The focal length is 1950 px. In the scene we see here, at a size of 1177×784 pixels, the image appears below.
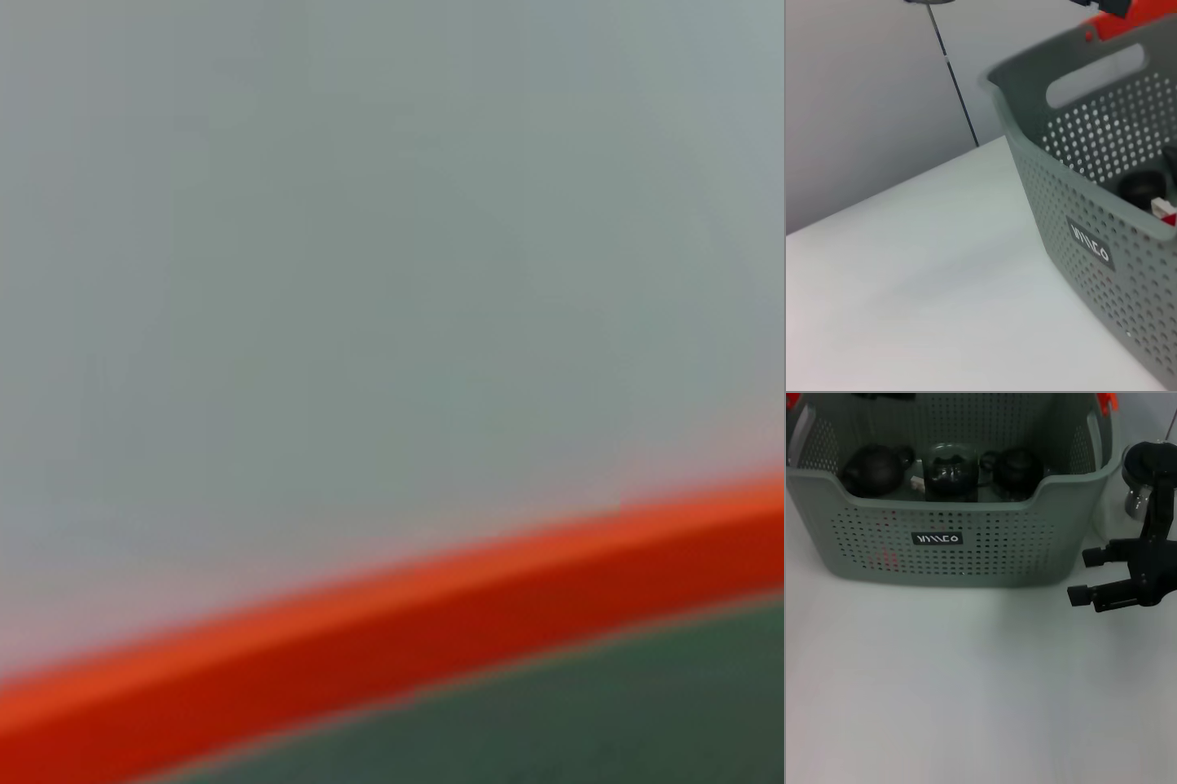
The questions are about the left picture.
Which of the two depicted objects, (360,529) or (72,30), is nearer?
(72,30)

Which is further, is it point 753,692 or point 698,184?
point 753,692

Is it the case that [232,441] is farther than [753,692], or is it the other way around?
[753,692]

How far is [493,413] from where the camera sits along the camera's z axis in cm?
34.6

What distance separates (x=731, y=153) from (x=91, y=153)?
12.4cm

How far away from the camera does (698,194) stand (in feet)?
1.14

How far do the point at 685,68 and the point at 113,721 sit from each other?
5.61 inches

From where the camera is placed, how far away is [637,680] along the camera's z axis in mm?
386

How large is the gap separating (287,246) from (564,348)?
0.07m

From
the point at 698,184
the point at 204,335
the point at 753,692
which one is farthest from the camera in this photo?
the point at 753,692

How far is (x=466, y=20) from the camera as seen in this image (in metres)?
0.30

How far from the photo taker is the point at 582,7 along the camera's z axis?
309 mm

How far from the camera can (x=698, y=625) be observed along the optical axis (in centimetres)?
38.7

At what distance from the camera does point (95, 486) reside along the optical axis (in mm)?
304

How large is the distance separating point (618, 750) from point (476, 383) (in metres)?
0.10

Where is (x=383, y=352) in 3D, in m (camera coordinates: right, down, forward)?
(-0.001, -0.007, 0.324)

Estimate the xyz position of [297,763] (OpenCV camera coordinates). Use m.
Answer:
(-0.017, 0.065, 0.341)

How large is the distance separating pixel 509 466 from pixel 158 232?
0.10 meters

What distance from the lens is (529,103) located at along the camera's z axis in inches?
12.33

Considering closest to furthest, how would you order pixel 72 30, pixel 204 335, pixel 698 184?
pixel 72 30 < pixel 204 335 < pixel 698 184

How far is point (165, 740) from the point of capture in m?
0.32

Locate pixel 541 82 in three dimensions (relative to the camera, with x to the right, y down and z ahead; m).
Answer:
(0.024, -0.049, 0.312)

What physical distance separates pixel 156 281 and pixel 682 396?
0.12 m
